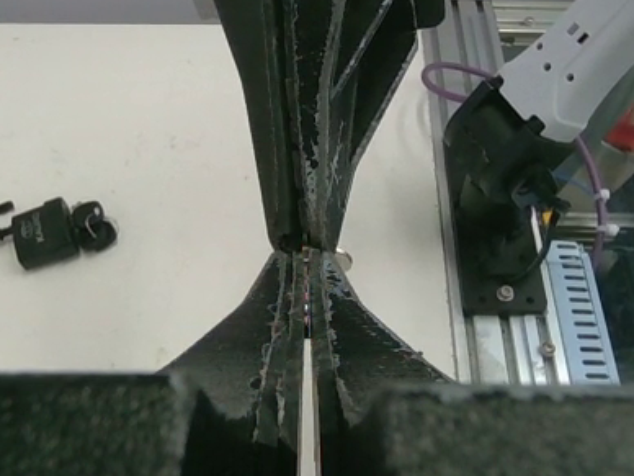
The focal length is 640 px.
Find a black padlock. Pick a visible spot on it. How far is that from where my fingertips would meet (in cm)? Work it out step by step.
Where the fingertips would meet: pixel (308, 266), depth ≈ 14.9 cm
Black padlock: pixel (51, 234), depth ≈ 55.4 cm
Forward = object depth - fingertip depth = 55.4 - 14.9 = 40.5 cm
Right of the fingertips ≈ -22.2 cm
Down from the fingertips ≈ 2.2 cm
Distance = √(forward² + right² + down²) = √(40.5² + (-22.2)² + 2.2²) = 46.2 cm
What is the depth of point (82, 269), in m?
0.563
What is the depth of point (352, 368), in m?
0.081
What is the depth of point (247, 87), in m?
0.143
